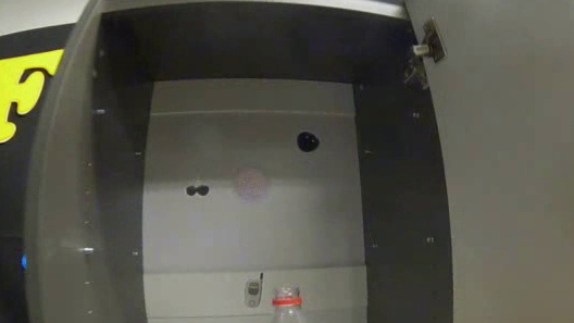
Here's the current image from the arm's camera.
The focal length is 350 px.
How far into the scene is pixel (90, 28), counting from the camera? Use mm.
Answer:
303
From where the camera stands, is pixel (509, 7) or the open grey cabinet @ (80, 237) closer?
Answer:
pixel (509, 7)
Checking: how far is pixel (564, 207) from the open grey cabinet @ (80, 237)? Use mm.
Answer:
403
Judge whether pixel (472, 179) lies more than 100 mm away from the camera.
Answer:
yes
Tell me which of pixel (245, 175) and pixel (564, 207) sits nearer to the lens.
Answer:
pixel (564, 207)
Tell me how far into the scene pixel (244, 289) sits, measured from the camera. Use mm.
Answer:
493
